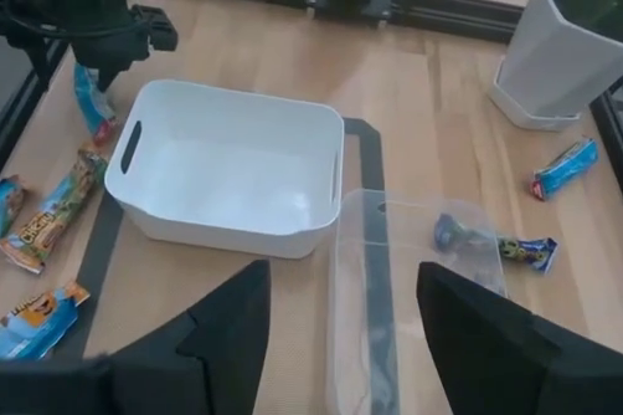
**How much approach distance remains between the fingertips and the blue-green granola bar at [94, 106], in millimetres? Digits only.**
352

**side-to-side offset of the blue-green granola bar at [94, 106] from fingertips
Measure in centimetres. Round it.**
left: 24

